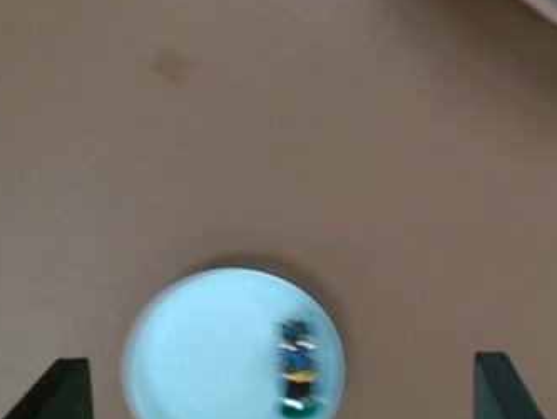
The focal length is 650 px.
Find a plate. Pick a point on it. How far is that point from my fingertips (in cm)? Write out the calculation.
Where the fingertips would meet: pixel (287, 368), depth ≈ 16.4 cm
Plate: pixel (201, 362), depth ≈ 57.6 cm
Forward = object depth − fingertip depth = 57.6 − 16.4 = 41.2 cm
Right of the fingertips ≈ -10.2 cm
Down from the fingertips ≈ 15.1 cm
Straight-line distance = √(forward² + right² + down²) = √(41.2² + (-10.2)² + 15.1²) = 45.0 cm
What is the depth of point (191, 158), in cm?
56.8
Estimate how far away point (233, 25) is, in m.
0.563
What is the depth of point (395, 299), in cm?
59.2
